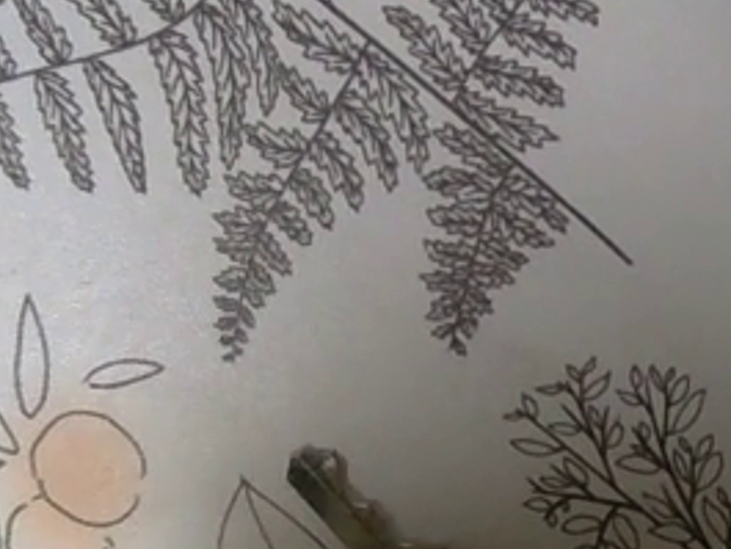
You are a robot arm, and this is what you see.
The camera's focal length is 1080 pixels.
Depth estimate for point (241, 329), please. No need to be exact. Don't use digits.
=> Nine centimetres.
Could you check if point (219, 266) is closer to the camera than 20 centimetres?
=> Yes.
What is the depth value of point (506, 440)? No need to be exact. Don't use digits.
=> Nine centimetres.
